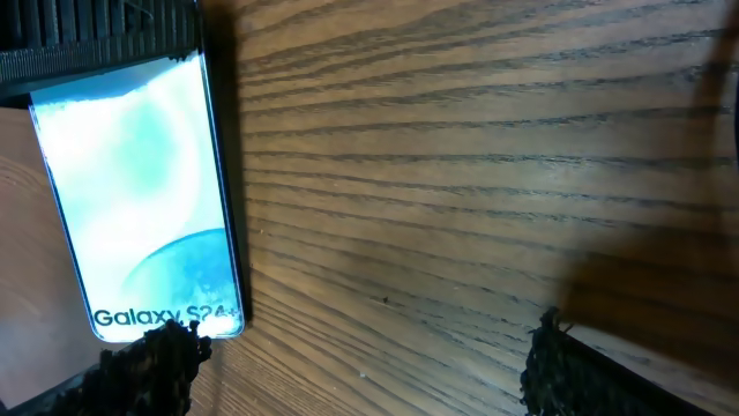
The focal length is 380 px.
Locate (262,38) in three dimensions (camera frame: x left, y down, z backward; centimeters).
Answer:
(4.2, -6.9, -15.3)

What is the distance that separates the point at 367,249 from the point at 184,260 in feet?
0.310

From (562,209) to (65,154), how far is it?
19.9 centimetres

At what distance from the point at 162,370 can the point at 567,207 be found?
0.349 feet

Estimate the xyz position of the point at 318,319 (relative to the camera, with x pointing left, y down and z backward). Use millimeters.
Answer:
(21, 49, -162)

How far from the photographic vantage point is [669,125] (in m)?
0.086

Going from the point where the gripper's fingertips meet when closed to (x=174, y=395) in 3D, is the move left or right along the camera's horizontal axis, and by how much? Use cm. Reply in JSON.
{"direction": "left", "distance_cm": 4.4}

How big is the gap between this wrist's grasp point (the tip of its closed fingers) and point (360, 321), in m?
0.055

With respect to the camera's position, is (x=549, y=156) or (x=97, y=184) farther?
(x=97, y=184)

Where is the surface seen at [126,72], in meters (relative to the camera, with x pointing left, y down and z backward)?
(0.097, -0.054, -0.150)

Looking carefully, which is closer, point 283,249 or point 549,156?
point 549,156

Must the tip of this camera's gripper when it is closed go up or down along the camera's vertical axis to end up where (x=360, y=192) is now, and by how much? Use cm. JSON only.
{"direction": "up", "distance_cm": 4.0}

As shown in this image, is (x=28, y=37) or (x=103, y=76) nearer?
(x=28, y=37)

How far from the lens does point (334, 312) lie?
0.156 metres

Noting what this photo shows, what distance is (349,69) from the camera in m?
0.132

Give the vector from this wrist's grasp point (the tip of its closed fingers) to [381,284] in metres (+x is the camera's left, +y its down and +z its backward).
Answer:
(-0.006, -0.006, -0.045)

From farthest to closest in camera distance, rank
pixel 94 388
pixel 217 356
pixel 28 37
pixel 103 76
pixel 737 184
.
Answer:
pixel 217 356 > pixel 103 76 > pixel 28 37 > pixel 737 184 > pixel 94 388

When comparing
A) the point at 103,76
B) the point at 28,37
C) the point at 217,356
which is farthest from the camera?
the point at 217,356

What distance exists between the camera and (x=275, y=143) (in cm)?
15.8

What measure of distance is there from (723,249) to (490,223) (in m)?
0.053

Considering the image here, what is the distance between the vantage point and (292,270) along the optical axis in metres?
0.166

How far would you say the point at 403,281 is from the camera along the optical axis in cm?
13.4

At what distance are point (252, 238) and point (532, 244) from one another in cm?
12.4

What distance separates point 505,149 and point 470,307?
0.169 ft

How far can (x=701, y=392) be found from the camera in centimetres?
9.1

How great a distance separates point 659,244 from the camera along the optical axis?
9.1 cm

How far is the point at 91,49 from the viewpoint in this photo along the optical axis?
0.131 meters
